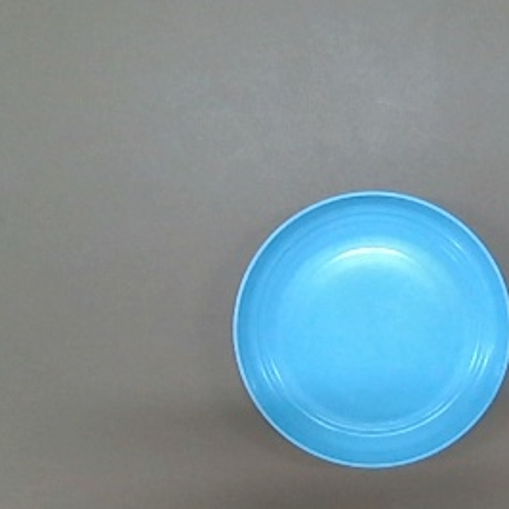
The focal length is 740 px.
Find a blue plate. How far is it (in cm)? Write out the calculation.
Pixel: (374, 309)
Edges: (373, 191), (373, 466)
Size in pixels = 466 − 191 = 275 px
Real size ≈ 19.6 cm
Distance = focal length × real size / size in pixels = 740 × 19.6 / 275 = 52.7 cm
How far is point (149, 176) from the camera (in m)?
0.526
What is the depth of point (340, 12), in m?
0.507
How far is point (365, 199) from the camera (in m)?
0.508
